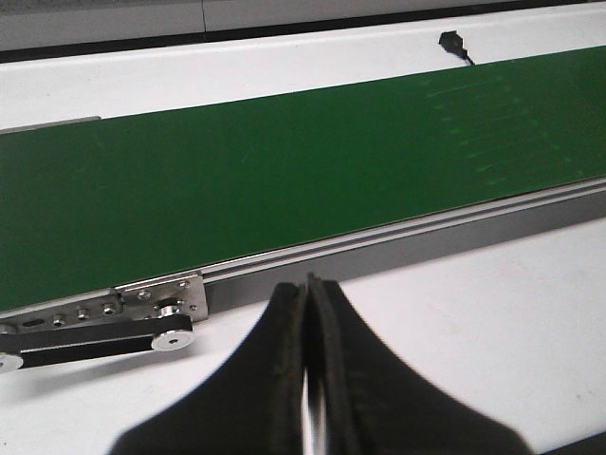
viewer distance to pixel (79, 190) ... 0.33 metres
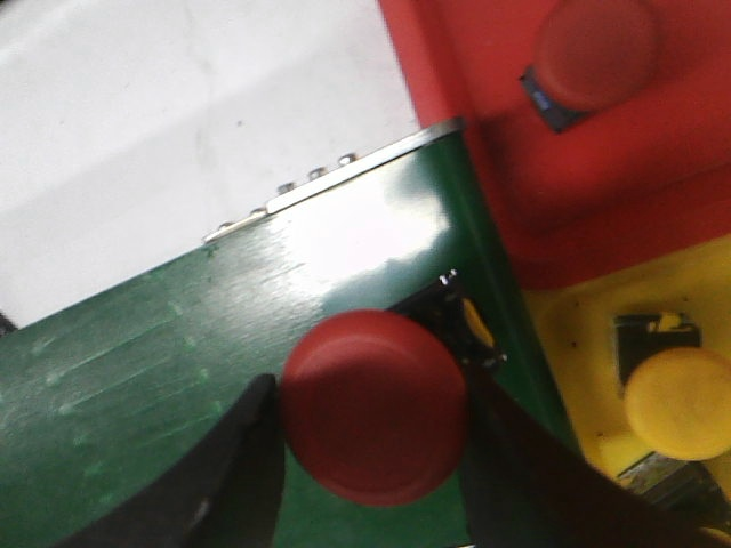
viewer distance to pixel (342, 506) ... 0.23 metres
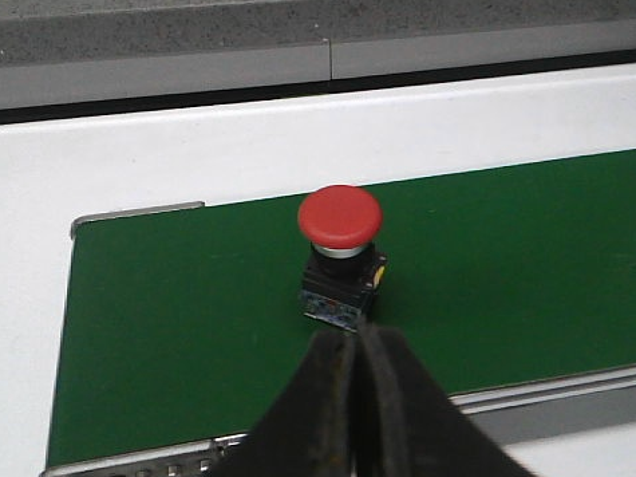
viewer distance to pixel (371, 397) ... 0.10 metres
